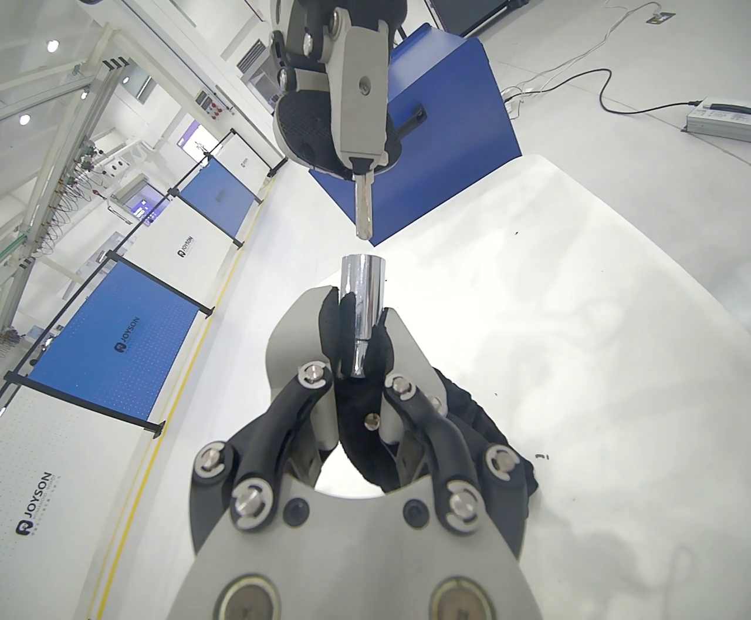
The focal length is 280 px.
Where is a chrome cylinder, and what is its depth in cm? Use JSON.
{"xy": [364, 272], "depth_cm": 11.4}
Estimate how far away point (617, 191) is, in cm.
101.6
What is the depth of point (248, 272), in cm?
340.7
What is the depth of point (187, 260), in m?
3.59
